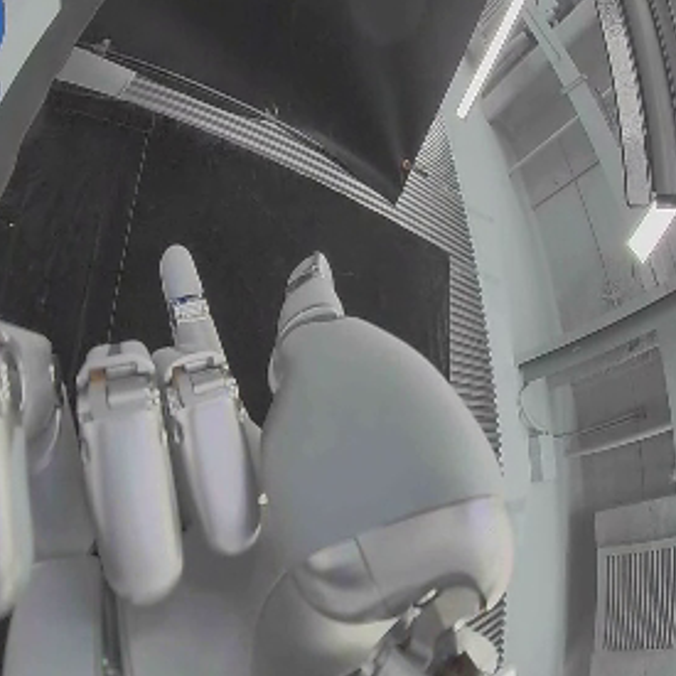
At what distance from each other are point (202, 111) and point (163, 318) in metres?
0.546

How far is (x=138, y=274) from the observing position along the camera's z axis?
25.28 inches

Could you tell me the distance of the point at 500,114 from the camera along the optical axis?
8.244 feet

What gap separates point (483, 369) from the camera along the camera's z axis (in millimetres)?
1463

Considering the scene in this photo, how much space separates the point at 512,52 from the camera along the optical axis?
242.1 centimetres

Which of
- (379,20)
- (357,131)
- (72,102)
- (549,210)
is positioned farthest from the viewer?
(549,210)

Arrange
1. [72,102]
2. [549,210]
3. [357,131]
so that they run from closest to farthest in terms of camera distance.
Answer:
[72,102] < [357,131] < [549,210]

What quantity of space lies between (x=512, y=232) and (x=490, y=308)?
719 millimetres

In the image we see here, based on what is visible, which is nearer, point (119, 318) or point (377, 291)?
point (119, 318)

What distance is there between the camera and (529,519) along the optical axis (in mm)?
1567

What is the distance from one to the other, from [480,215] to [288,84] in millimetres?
1351

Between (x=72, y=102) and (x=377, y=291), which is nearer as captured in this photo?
(x=72, y=102)

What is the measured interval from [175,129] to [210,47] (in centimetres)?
26.3

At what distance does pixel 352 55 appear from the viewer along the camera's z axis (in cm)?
91.4

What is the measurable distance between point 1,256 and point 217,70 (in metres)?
0.724

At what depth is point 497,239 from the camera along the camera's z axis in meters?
1.895

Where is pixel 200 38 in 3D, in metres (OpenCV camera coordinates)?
(-0.377, -0.696, 0.741)

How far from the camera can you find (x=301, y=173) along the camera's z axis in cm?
95.0

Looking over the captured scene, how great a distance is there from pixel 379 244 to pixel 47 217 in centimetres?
97.3

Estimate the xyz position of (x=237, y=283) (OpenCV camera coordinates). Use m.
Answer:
(-0.244, -0.105, 0.776)

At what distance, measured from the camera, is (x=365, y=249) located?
1063 mm

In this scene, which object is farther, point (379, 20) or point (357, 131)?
point (357, 131)

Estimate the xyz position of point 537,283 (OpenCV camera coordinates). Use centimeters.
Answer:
(142.0, -28.0, 214.0)
